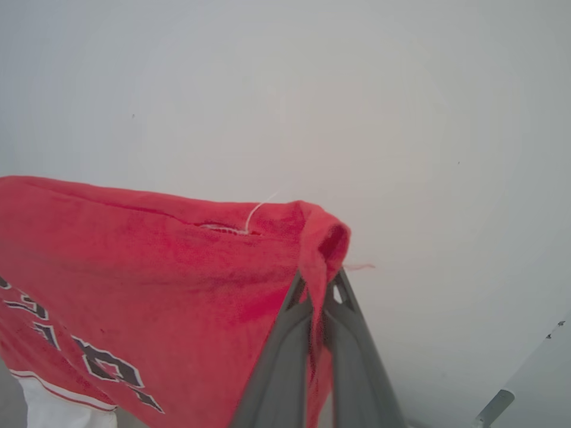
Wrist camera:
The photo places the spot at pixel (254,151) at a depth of 456 millimeters.
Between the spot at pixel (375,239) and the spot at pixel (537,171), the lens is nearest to the spot at pixel (537,171).
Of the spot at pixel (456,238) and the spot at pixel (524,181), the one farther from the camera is the spot at pixel (456,238).
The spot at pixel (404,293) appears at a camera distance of 483 millimeters.
